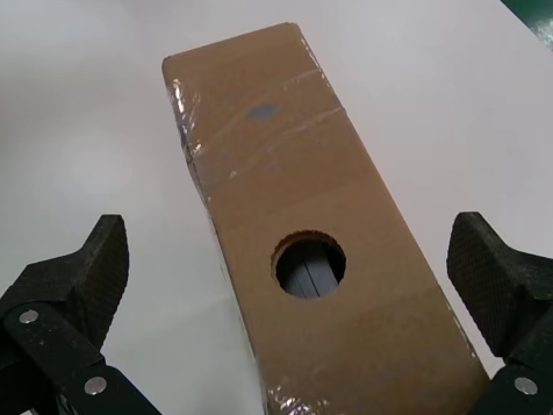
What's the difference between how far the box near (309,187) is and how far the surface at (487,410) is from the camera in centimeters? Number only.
7.0
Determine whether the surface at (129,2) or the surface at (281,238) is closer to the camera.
surface at (281,238)
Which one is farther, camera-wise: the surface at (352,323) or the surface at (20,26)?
surface at (20,26)
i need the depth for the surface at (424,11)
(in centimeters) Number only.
50.6
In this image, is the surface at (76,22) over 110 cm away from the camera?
No.
